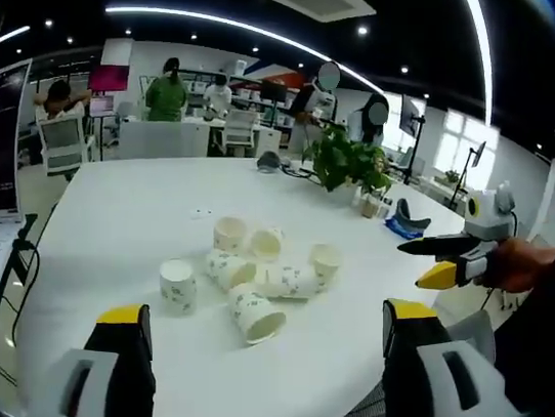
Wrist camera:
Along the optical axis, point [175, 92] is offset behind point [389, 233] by 102.8 centimeters.
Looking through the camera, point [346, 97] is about 512.4 centimeters away.
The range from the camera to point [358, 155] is 81.5 centimeters.
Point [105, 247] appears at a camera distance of 37.3 centimeters.
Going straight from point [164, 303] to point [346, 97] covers 612.5 centimeters.
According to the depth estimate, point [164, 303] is 31.2 centimeters from the camera.
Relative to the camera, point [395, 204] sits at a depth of 114.7 centimeters.
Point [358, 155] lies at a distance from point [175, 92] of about 194.2 centimeters.
